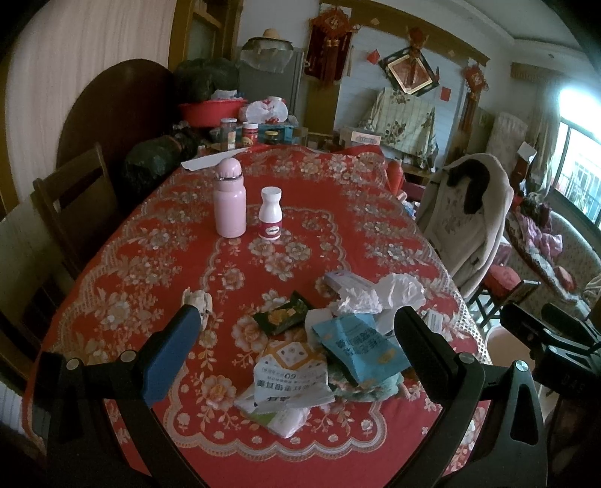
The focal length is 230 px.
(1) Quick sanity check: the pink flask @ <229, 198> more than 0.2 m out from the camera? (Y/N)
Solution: Y
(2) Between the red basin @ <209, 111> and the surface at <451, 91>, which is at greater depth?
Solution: the surface at <451, 91>
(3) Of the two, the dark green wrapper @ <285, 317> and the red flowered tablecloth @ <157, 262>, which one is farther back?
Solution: the red flowered tablecloth
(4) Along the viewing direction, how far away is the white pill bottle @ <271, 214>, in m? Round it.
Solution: ~0.46 m
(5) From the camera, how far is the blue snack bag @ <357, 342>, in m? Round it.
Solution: ~0.26 m
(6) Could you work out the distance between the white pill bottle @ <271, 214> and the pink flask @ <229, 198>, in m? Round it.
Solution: ~0.09 m
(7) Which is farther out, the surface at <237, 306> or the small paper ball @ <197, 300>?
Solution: the surface at <237, 306>
